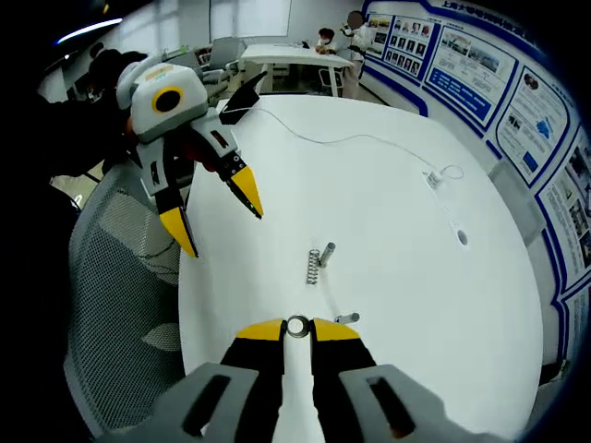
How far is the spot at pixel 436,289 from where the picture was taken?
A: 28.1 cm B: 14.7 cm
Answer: A
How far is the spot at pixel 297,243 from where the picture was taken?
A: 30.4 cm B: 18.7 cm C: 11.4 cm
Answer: A
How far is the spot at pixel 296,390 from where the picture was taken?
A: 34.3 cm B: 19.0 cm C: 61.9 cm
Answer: B
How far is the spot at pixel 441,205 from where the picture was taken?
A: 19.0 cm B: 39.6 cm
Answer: B
